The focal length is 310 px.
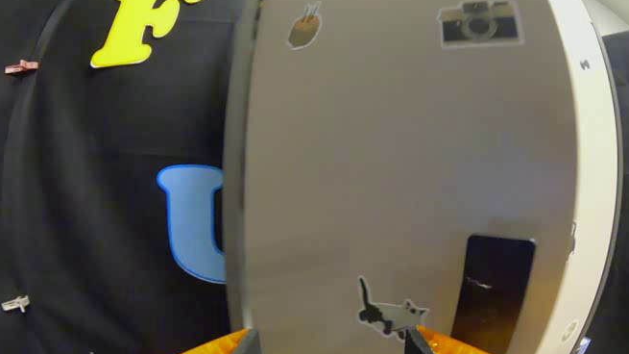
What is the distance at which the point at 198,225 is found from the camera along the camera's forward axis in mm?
648

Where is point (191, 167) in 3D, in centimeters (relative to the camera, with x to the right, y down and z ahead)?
(-27.4, -2.5, 64.7)

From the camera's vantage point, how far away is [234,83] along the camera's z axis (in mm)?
275

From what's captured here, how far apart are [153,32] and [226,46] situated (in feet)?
0.699

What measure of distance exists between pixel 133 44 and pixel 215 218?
21.53 inches

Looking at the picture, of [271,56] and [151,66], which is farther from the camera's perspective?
[151,66]

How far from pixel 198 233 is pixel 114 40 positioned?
61.2 cm

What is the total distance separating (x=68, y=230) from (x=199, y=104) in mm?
493

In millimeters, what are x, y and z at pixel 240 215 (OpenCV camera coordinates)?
(-68, 40, 272)

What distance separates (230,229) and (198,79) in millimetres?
531

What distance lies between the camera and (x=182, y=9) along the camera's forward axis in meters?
0.648

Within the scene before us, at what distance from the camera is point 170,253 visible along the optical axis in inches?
25.01

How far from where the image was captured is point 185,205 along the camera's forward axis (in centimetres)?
64.3

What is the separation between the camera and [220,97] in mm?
663

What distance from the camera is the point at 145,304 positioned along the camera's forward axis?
0.619 meters

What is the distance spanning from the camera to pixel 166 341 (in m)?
0.626

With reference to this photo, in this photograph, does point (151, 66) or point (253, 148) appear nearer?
point (253, 148)

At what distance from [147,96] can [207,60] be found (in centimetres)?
17.4

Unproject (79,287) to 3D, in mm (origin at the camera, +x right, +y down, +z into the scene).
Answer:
(-625, 314, 581)

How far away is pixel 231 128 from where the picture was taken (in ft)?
0.900

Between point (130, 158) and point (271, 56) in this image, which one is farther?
point (130, 158)
